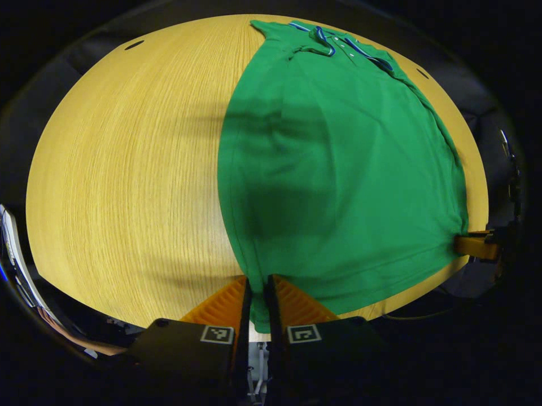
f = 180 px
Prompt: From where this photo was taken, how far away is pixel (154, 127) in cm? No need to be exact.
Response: 13 centimeters.

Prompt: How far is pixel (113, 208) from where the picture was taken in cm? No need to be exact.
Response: 13 centimeters.

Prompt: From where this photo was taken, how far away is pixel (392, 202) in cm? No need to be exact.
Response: 16 centimeters.

